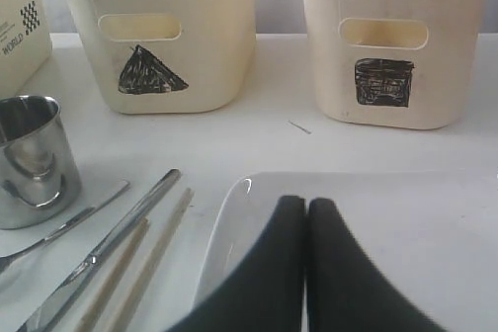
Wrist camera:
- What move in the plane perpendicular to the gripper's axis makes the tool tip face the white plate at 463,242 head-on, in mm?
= right: 123, down: 161
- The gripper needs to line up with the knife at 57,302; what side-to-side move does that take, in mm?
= left: 170
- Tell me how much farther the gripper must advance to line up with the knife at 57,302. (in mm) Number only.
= 172
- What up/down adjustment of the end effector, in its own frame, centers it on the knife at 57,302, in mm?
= down: 180
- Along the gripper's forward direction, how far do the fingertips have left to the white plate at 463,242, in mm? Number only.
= 209
